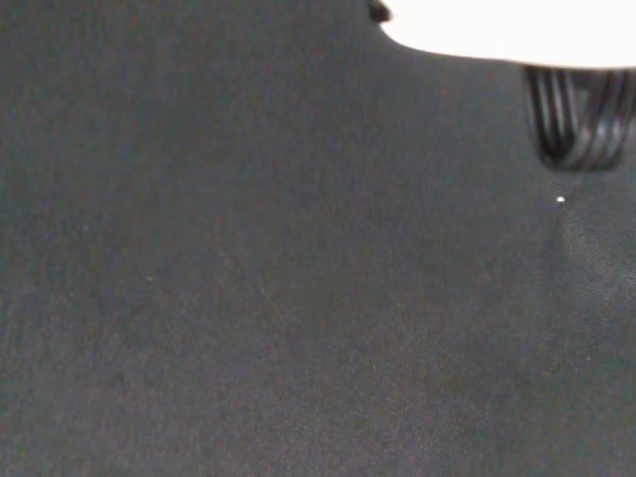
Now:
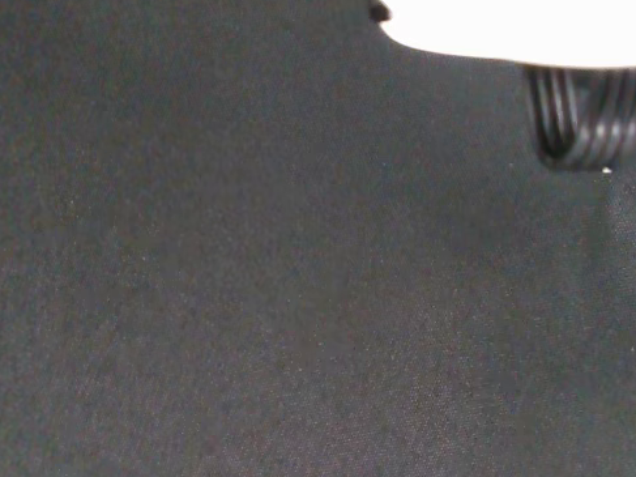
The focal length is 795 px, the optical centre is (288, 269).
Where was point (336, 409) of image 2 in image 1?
[323, 415]
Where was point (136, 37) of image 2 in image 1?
[144, 82]
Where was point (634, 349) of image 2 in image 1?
[589, 358]
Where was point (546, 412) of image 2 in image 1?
[513, 416]
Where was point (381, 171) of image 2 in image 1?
[362, 200]
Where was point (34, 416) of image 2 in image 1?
[47, 423]
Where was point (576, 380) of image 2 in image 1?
[539, 387]
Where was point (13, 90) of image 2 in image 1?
[34, 129]
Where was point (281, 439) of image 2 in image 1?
[274, 443]
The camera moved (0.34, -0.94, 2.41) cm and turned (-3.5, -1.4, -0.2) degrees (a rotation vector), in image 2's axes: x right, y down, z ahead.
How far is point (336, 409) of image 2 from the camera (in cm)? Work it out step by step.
Same point in image 1: (323, 415)
Lens distortion: small
Without the rotation = (323, 415) rotated by (3.5, 1.4, 0.2) degrees = (342, 366)
Shift in y = 366 − 409 = -43 px
Pixels from centre = 366 − 269 = 97 px
Depth = (focal length × move down − pixels from centre × move ahead) ÷ shift = (795 × (-0.94) − 97 × 2.41) ÷ (-43) = (-747.3 − 233.77) ÷ (-43) = -981.07 ÷ (-43) = 22.8 cm
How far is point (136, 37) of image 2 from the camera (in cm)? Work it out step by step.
Same point in image 1: (144, 82)
Lens distortion: small
Without the rotation = (144, 82) rotated by (3.5, 1.4, 0.2) degrees = (163, 30)
Shift in x = 163 − 136 = 27 px
Pixels from centre = 163 − 288 = -125 px
Depth = (focal length × move right − pixels from centre × move ahead) ÷ shift = (795 × 0.34 − (-125) × 2.41) ÷ 27 = (270.3 − (-301.25)) ÷ 27 = 571.55 ÷ 27 = 21.2 cm
